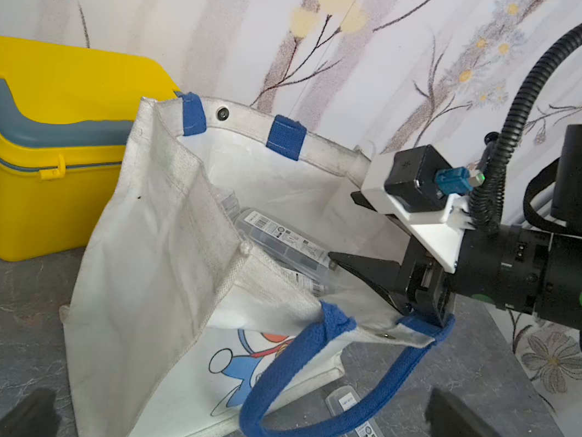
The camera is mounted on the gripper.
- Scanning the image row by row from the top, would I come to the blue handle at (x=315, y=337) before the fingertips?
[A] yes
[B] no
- A
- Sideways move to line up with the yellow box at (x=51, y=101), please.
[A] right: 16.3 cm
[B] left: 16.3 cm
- B
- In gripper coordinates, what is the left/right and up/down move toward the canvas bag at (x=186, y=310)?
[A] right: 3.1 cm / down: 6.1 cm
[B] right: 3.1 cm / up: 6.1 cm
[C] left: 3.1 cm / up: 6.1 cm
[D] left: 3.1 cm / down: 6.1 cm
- D
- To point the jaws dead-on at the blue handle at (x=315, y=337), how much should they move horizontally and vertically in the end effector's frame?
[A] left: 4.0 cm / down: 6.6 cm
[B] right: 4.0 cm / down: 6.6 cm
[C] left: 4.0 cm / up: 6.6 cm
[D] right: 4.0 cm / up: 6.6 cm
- B
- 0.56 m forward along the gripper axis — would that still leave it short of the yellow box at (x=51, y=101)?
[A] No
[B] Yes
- A
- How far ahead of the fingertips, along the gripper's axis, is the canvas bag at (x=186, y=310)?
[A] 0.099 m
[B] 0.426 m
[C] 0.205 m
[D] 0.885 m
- A
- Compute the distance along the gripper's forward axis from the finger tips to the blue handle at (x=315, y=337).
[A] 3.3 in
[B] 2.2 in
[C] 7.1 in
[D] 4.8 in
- A
